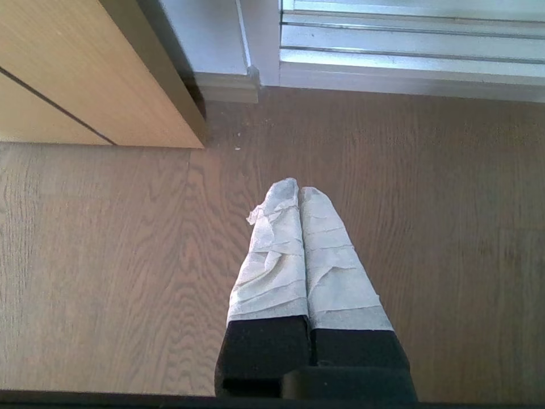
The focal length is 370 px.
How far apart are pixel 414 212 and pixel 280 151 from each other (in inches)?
9.59

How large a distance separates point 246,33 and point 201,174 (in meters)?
0.237

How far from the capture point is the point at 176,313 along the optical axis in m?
0.595

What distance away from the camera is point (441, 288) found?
596mm

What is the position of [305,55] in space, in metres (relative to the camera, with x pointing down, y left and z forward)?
(-0.234, -0.052, 0.583)

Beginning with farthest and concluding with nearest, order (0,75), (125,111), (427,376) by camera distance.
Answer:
(427,376) > (125,111) > (0,75)

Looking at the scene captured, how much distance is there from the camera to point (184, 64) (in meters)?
0.544

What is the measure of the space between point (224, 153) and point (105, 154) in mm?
206

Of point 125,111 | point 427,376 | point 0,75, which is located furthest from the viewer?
point 427,376

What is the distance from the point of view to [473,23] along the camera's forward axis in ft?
1.914

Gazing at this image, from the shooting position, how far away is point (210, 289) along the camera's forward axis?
23.61 inches

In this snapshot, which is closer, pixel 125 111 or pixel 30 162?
pixel 125 111

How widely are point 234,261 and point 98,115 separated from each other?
29.9 cm

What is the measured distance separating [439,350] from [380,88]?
0.438 m

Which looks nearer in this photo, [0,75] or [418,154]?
[0,75]

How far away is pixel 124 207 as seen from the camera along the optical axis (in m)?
0.617

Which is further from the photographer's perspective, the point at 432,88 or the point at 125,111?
the point at 432,88

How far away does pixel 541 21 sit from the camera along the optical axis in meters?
0.586

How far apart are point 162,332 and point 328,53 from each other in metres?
0.521

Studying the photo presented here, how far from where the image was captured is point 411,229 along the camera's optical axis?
1.999 feet

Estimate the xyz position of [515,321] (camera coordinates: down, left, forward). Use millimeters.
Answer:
(186, -386, 589)

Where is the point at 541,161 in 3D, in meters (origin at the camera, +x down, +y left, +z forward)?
(-0.072, -0.449, 0.624)

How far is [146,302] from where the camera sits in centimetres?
59.8
